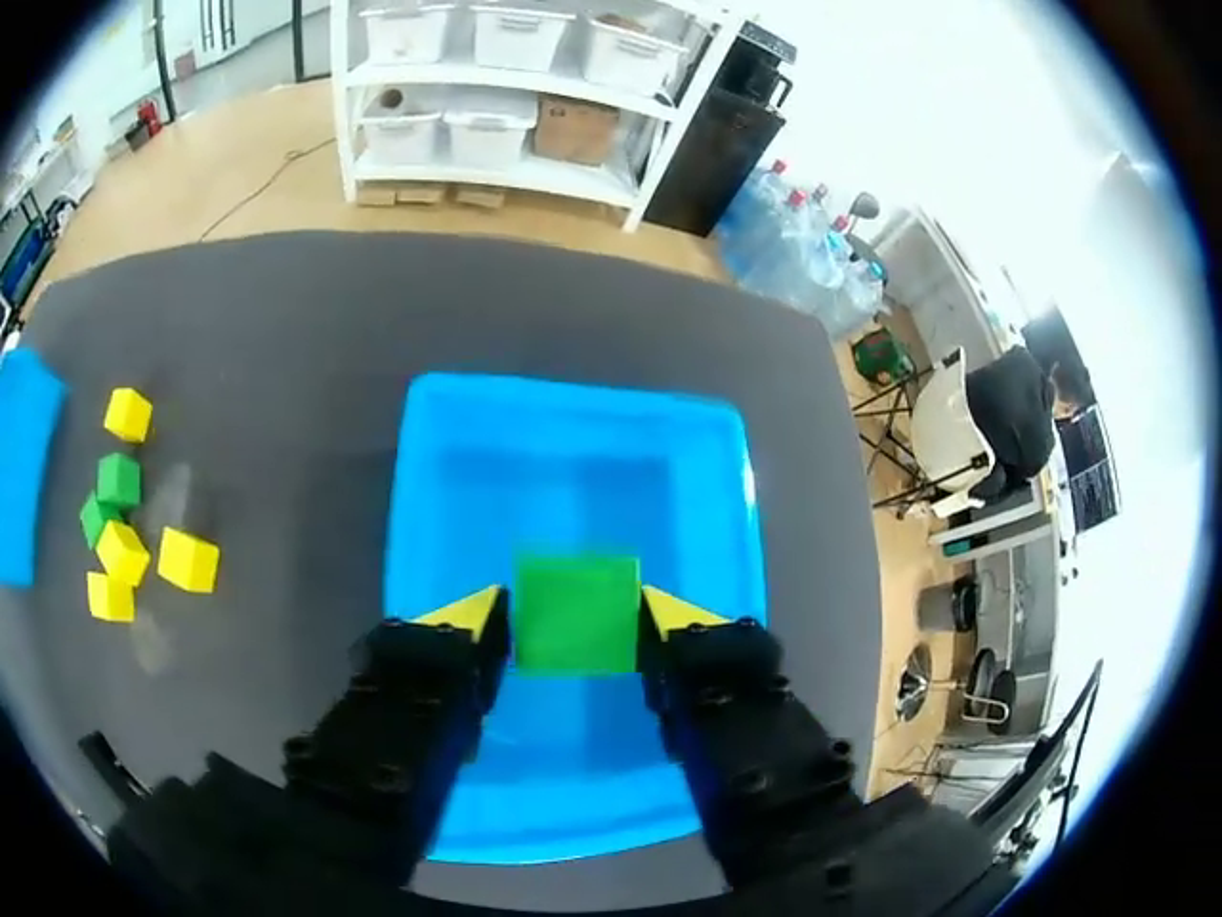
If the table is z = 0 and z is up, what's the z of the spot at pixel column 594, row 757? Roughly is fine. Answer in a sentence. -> Its height is 0.00m.
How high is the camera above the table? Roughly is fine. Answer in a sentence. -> It's 0.23m up.
